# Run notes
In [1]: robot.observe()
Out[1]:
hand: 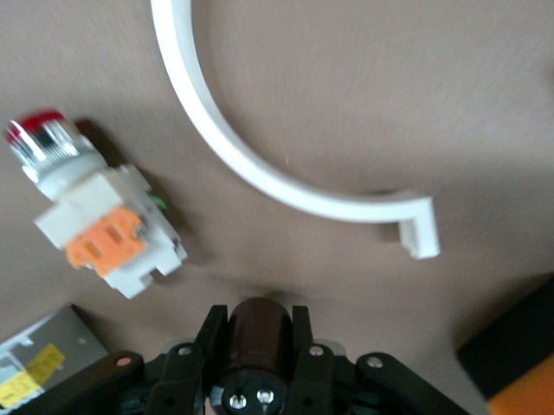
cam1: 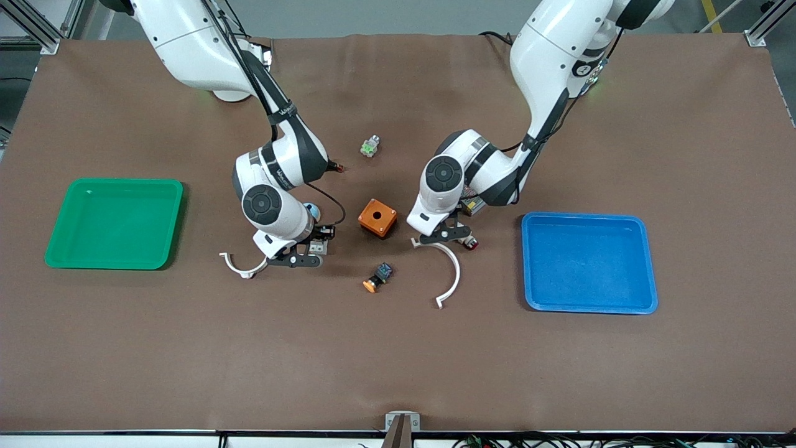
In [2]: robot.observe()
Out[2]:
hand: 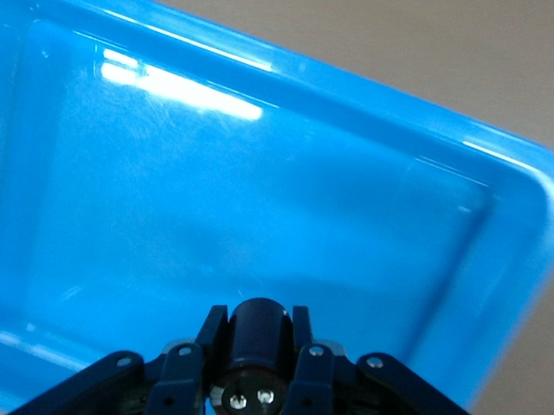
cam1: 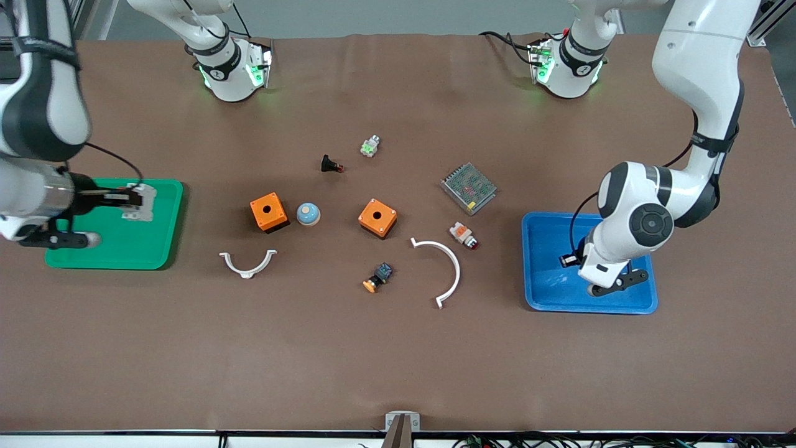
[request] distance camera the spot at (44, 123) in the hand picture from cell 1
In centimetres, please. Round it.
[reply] 13 cm
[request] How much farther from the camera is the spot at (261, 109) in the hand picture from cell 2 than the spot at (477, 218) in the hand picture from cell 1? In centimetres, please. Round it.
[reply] 4 cm
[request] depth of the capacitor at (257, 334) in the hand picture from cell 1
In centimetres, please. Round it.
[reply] 13 cm
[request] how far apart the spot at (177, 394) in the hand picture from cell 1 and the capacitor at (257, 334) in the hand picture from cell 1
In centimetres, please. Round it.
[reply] 5 cm
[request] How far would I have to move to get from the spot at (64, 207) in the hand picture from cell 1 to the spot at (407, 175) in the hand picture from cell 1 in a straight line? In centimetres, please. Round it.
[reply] 14 cm
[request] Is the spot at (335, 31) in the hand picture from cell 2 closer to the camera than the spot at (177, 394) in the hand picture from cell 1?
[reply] No
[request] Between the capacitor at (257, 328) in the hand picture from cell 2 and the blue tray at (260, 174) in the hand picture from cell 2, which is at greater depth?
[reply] The blue tray
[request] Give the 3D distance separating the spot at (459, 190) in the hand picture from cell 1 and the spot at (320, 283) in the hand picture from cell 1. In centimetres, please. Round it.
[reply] 8 cm
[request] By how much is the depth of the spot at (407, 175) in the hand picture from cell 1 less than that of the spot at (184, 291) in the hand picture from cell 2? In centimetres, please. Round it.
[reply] 7 cm
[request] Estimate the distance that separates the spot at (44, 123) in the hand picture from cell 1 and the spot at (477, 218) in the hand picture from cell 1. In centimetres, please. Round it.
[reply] 18 cm
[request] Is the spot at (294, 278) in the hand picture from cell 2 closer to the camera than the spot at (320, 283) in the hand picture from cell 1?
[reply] No
